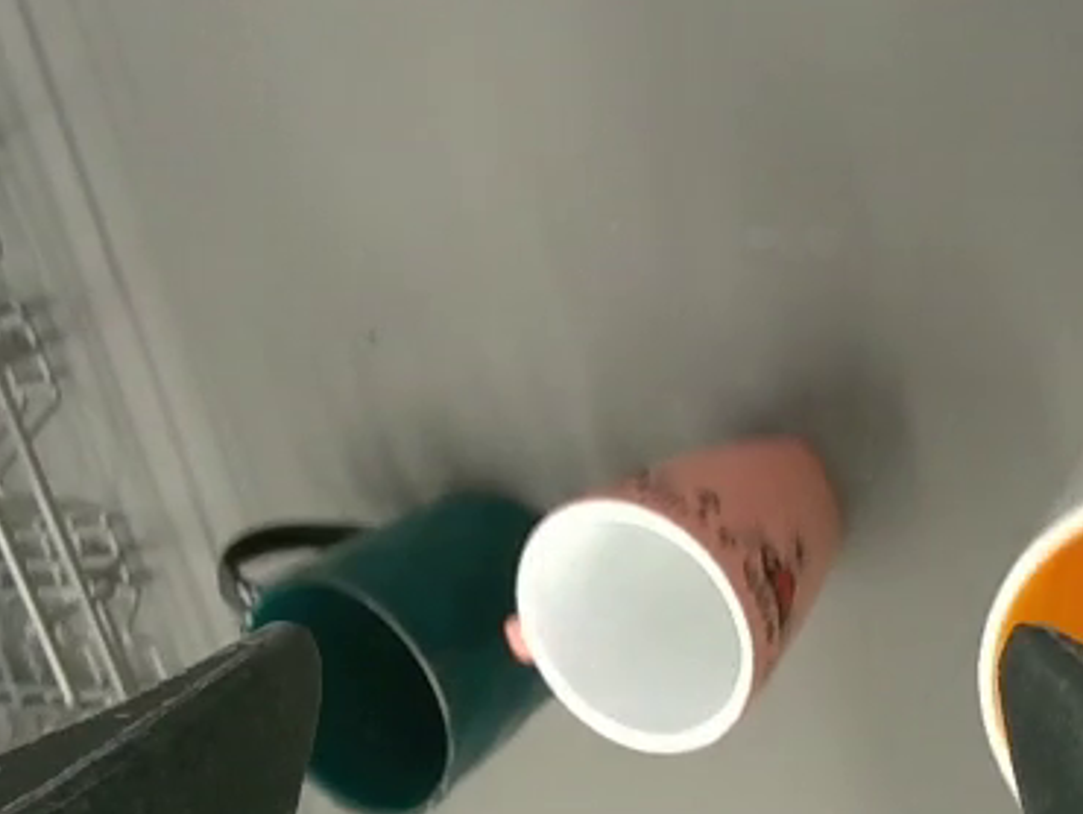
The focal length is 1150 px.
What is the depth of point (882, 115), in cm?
30.1
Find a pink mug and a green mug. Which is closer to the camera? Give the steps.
Pink mug: pixel (668, 584), depth ≈ 28.5 cm
Green mug: pixel (408, 598), depth ≈ 34.5 cm
Comparison: 28.5 < 34.5
Answer: pink mug
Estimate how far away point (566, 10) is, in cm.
33.4
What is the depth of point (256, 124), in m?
0.407
